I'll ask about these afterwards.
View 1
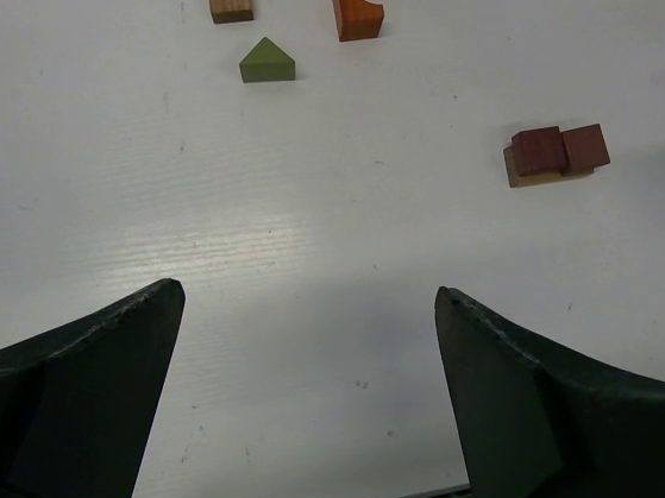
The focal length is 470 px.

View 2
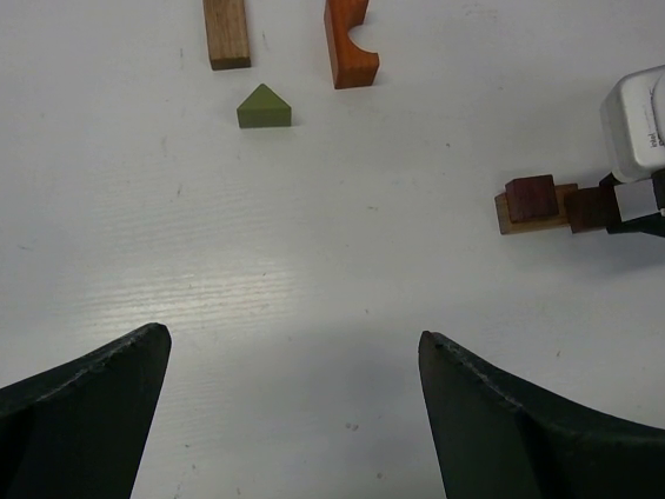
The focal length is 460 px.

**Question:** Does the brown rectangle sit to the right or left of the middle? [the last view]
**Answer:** left

